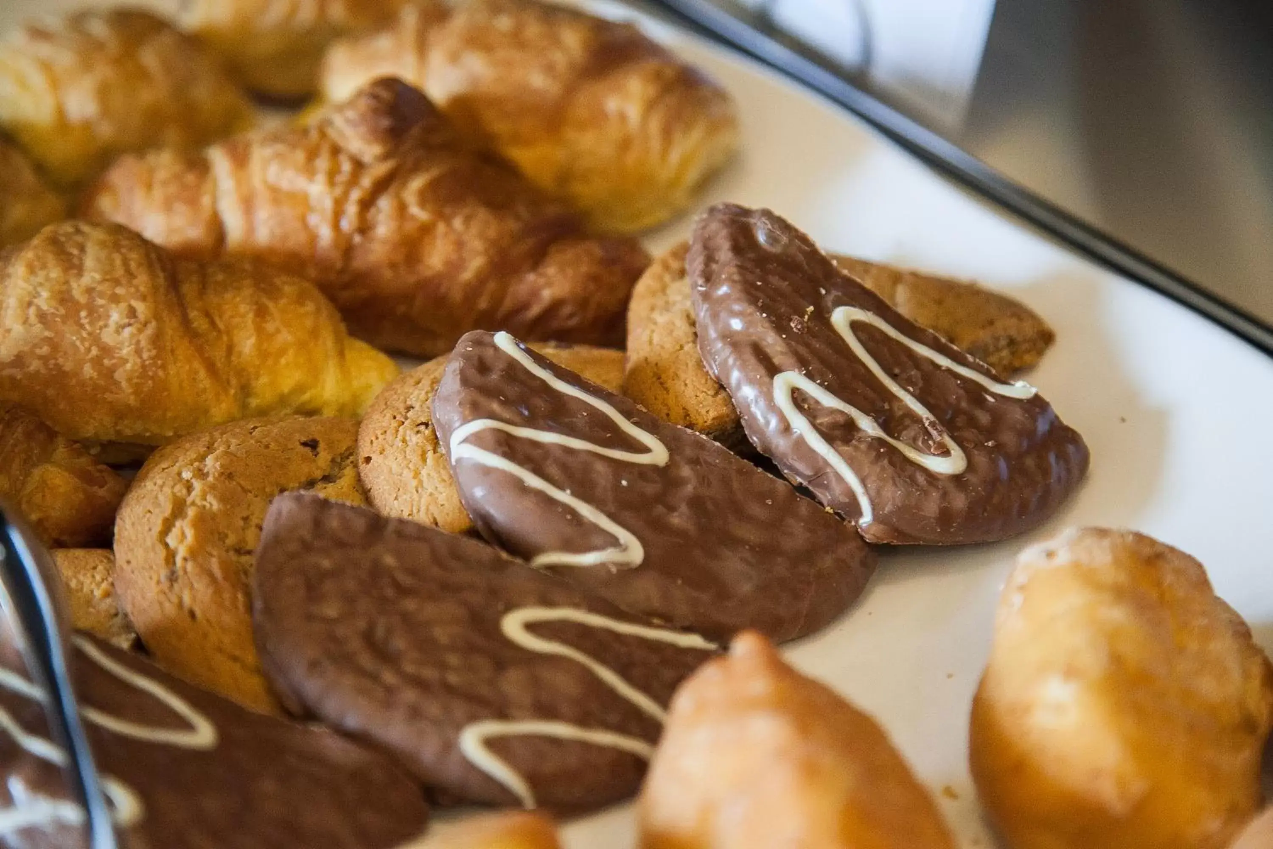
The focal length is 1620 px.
Measure how far the baked croissant crust seen at [387, 224] and the plain round cookie seen at [901, 288] are from each other. (Unit: centimeters)
11.0
how far apart the spot at pixel [494, 722] and the chocolate-dipped cookie seen at [460, 657]
(Unit: centimeters)
1.3
How far is it from the spot at pixel [715, 330] over to the spot at pixel [1175, 128], in centimeters?
12.7
